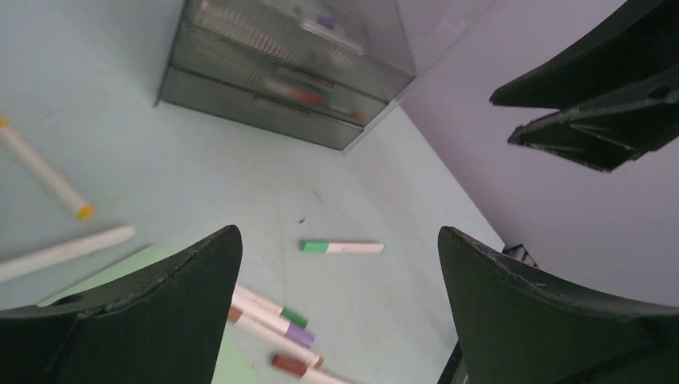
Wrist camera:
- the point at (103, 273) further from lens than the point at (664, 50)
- Yes
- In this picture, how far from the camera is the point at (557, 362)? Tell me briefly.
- It's 2.7 inches away.
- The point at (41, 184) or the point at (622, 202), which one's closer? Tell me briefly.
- the point at (41, 184)
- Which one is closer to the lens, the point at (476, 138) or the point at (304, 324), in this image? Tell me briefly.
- The point at (304, 324) is closer.
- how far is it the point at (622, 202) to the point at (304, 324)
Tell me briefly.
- About 22.1 inches apart.
